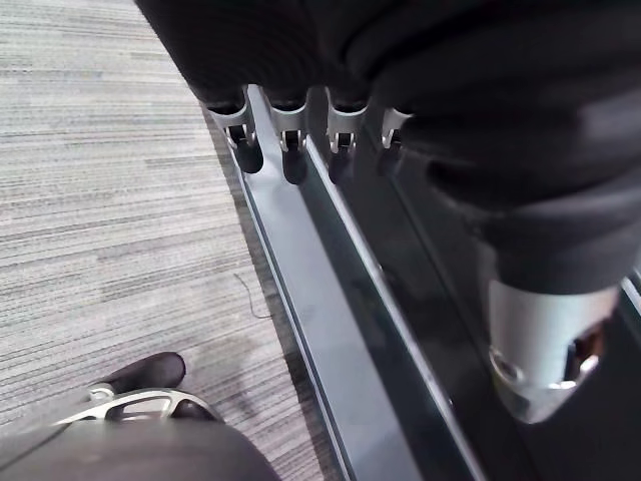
Does the spot at pixel (331,347) sit beyond the 70 cm mark from the camera?
Answer:
No.
Work out how far the spot at pixel (22,272) is from the camera's viewpoint.
Answer:
50.3 cm.
What's the distance to the spot at pixel (75,338) from the camera position?
Answer:
49.5 cm.
From the camera, how far is the spot at pixel (335,271)?
Answer:
54.7 cm.
Which is further off, the spot at pixel (231,285) or the spot at pixel (532,327)?
Answer:
The spot at pixel (231,285).
